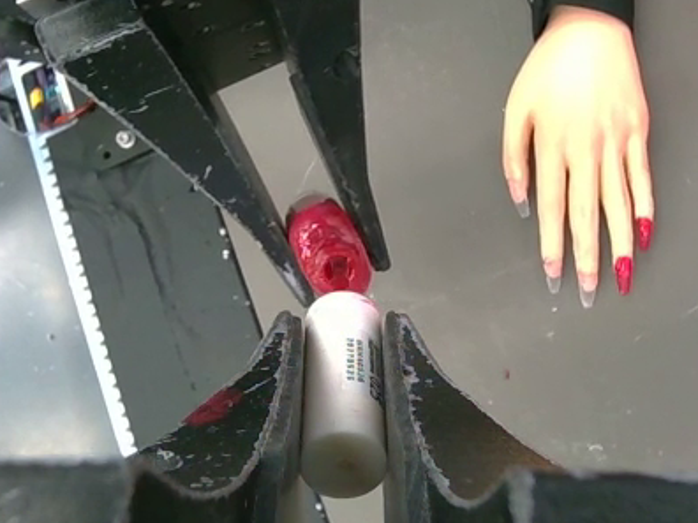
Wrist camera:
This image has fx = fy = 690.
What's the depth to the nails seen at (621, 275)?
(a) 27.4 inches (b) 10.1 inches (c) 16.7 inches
(c)
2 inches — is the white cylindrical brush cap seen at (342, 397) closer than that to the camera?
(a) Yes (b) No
(b)
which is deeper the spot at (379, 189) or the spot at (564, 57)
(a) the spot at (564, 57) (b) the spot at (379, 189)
(b)
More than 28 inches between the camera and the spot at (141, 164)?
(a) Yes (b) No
(b)
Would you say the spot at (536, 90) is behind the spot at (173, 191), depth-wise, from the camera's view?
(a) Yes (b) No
(b)
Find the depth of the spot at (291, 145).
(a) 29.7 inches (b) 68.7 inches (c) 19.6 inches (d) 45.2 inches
(c)
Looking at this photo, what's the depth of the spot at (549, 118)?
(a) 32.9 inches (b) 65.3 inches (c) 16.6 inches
(c)
